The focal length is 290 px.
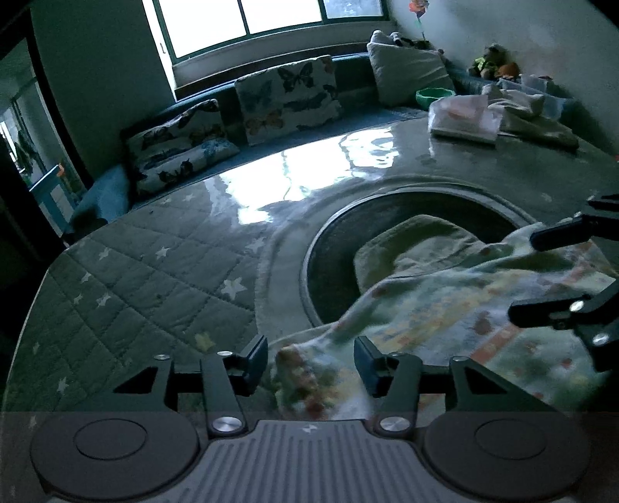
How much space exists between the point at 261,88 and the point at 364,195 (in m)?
1.484

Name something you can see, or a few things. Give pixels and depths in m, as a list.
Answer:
- patterned garment (445, 321): 0.172 m

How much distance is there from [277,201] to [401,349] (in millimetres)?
251

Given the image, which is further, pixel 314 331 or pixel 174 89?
pixel 174 89

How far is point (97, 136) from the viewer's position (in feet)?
4.305

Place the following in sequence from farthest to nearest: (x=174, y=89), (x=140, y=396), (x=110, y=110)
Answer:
(x=174, y=89) > (x=110, y=110) > (x=140, y=396)

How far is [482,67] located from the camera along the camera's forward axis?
1315 millimetres

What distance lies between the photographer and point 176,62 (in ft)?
5.634

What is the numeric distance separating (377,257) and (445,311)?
7.8 centimetres

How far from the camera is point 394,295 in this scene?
0.194m

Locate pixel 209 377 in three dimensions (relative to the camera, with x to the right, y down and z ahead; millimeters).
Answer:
(-33, 34, 85)

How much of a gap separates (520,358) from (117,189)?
1586mm

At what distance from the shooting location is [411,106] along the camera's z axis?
153.4 centimetres

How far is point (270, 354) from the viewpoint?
196 mm

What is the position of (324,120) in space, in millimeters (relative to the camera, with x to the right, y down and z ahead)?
(76, -884, 1519)

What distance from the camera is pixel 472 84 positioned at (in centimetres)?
139.4

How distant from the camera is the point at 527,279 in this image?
179 mm

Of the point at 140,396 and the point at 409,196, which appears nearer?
the point at 140,396
